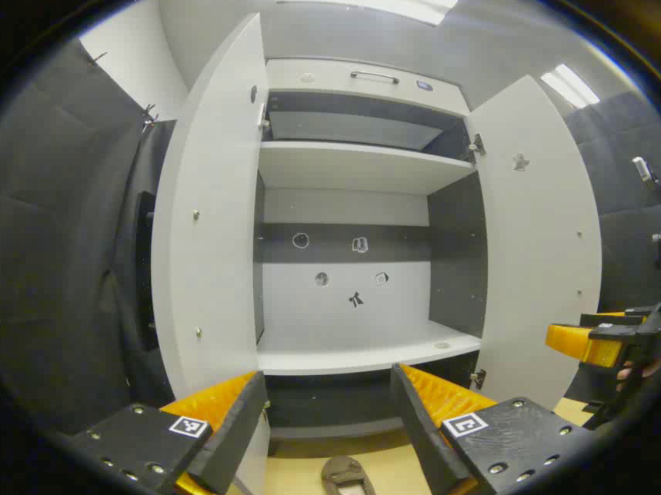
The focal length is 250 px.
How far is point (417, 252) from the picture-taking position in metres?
0.684

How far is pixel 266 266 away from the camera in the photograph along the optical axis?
2.048 feet

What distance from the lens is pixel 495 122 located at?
0.411m

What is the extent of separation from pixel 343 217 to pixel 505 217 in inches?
16.38

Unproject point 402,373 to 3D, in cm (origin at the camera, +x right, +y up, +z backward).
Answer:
(4.6, -9.0, -13.1)

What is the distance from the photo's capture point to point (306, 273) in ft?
2.090

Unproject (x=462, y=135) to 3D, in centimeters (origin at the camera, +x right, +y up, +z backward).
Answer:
(37.1, 35.1, -54.4)

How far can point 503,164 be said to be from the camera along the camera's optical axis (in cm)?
41.2

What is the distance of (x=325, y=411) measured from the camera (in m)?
0.459

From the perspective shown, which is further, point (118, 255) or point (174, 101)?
point (174, 101)

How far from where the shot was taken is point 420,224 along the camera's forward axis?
69.1 cm

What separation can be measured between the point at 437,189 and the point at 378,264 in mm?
312

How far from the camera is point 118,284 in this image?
77.5cm

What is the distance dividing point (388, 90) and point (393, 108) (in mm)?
65

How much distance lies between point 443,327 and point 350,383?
0.320 metres

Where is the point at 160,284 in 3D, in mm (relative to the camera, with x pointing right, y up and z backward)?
(-104, -26, -124)

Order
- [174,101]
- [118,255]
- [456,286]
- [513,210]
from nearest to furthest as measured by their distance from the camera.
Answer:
[513,210], [456,286], [118,255], [174,101]

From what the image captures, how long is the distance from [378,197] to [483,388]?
0.636m

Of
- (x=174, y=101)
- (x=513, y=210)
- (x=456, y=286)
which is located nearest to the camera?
(x=513, y=210)

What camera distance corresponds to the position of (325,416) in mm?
435

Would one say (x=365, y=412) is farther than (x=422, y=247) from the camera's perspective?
No

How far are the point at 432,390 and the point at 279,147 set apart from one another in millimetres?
507

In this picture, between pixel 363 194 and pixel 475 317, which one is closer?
pixel 475 317
